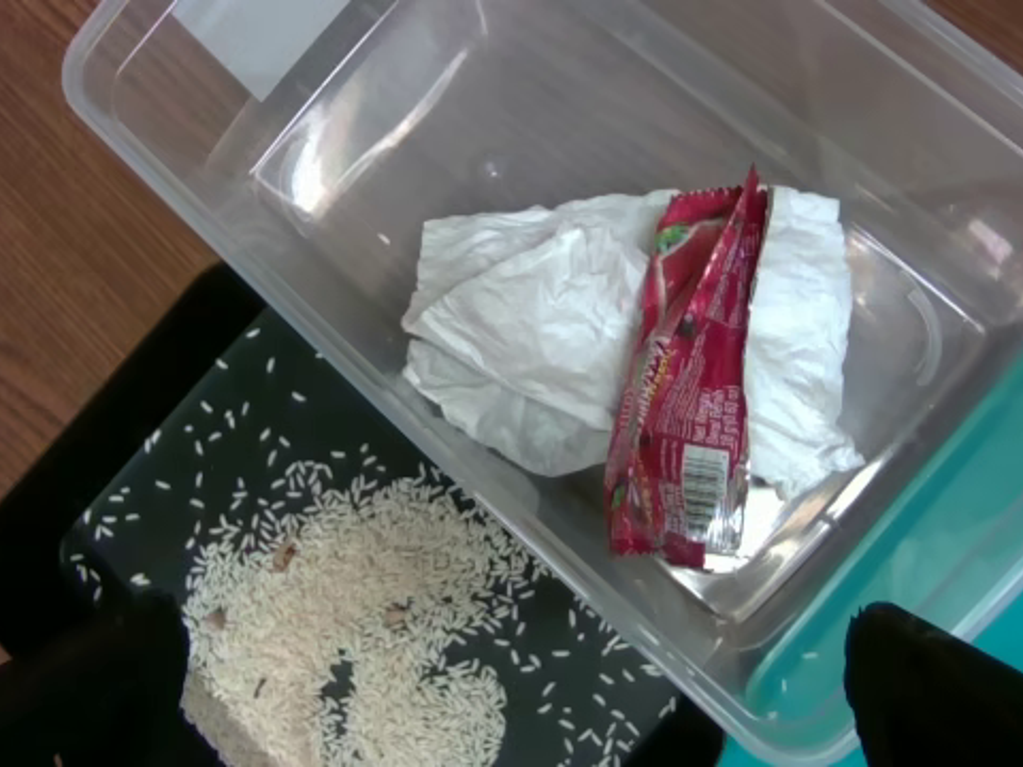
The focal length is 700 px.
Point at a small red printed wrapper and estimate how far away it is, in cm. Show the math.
Pixel: (676, 480)
Opposite edges: (670, 560), (697, 192)
Span in pixels = sqrt((697 - 670)^2 + (560 - 192)^2) = 369 px
Physical span ≈ 12.9 cm
Distance = focal length * physical span / span in pixels = 700 * 12.9 / 369 = 24.5 cm
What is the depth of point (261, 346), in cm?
31.4
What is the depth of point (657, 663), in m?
0.188
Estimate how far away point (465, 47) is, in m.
0.313
